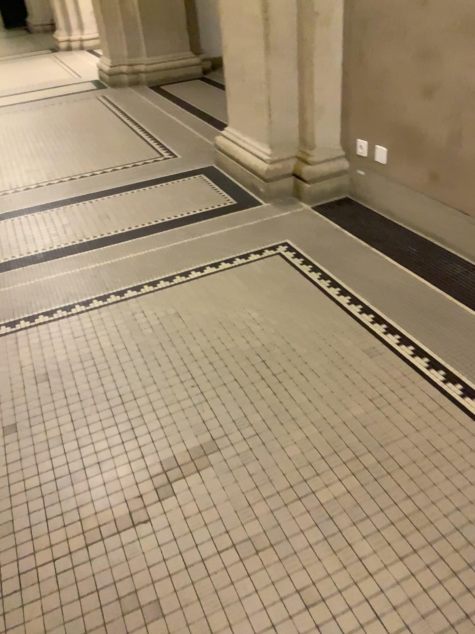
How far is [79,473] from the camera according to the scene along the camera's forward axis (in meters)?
1.59

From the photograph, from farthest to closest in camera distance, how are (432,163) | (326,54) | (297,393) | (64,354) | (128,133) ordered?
1. (128,133)
2. (326,54)
3. (432,163)
4. (64,354)
5. (297,393)

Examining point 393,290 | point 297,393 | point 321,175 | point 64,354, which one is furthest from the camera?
point 321,175

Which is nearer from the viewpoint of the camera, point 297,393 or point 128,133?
point 297,393

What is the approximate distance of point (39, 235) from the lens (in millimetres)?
3064

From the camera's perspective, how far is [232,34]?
119 inches

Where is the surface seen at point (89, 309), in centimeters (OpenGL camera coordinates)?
(-66, 0, -235)

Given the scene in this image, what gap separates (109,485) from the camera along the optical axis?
1545mm

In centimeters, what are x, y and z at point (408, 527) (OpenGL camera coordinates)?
(44, -56, -135)

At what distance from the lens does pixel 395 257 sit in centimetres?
250

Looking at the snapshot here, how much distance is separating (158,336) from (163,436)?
54 centimetres

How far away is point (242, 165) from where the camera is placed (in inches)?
134

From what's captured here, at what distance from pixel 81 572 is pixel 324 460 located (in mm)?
719

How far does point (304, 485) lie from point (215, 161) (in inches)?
113

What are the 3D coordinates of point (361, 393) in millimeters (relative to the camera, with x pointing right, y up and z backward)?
(419, -280, -1770)

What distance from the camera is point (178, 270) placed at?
2584mm

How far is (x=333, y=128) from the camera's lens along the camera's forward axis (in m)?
2.94

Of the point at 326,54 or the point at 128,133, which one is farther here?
the point at 128,133

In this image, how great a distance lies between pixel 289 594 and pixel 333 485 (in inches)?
13.1

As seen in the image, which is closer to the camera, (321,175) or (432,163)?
(432,163)

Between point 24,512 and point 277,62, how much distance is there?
253 cm

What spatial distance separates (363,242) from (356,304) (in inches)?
22.3

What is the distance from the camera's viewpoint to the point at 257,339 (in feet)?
6.78
